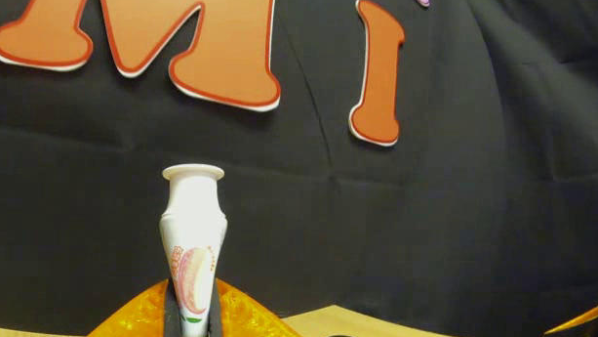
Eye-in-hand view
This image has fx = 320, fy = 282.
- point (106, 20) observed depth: 27.7 cm
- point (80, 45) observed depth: 26.3 cm
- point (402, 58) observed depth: 67.9 cm
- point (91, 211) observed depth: 29.7 cm
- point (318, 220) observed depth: 53.4 cm
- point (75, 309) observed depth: 28.5 cm
